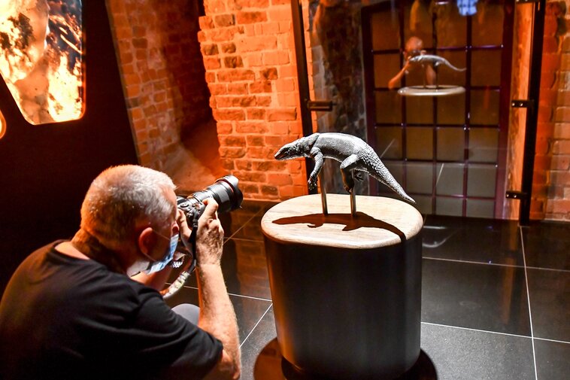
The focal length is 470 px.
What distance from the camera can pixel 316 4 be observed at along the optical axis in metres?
3.16

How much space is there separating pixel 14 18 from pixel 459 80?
9.76ft

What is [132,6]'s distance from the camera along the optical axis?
3.82 metres

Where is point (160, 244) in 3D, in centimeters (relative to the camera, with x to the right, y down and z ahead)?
(-33, 15, 125)

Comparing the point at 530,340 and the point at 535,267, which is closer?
the point at 530,340

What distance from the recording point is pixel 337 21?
3.43 m

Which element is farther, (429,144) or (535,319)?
(429,144)

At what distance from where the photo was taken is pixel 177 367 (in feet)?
3.73

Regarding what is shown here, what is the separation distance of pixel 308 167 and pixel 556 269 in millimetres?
1630

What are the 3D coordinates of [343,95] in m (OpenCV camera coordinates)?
(0.45, -0.73, 3.64)

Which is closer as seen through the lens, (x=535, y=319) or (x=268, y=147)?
(x=535, y=319)

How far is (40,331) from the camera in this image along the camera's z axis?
1.05 meters

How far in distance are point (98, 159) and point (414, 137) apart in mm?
2485

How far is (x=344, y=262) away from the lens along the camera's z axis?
1.59 metres

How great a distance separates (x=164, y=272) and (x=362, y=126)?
2628 mm

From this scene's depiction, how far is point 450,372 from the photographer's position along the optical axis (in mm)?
1845

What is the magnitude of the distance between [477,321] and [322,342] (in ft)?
2.67

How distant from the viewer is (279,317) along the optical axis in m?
1.87

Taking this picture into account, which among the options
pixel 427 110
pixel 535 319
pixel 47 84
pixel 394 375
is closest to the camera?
pixel 394 375

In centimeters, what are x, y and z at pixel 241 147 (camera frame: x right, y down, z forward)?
(-34, -33, 364)

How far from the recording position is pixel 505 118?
11.3ft

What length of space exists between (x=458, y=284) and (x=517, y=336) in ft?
1.45

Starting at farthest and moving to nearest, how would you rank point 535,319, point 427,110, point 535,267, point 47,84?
point 427,110 → point 47,84 → point 535,267 → point 535,319
